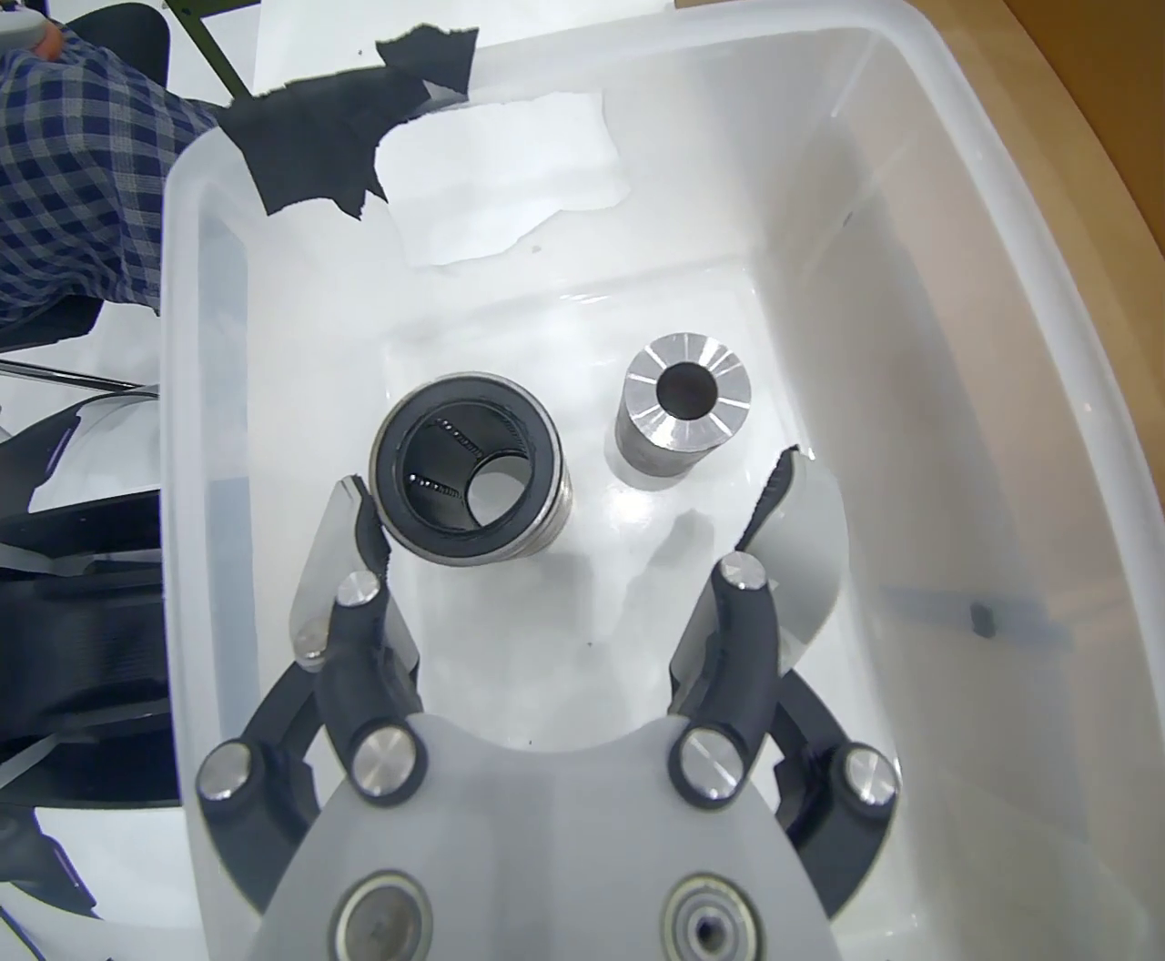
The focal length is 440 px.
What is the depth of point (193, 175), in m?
0.104
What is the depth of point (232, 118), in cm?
10.0
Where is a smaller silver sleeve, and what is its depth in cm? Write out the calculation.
Pixel: (682, 404)
Edge pixels: (638, 351), (713, 450)
Apparent size = √((713 − 638)² + (450 − 351)²) = 124 px
Physical size ≈ 3.8 cm
Distance from the camera = focal length × physical size ÷ apparent size = 440 × 3.8 ÷ 124 = 13.5 cm
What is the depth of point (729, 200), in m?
0.155
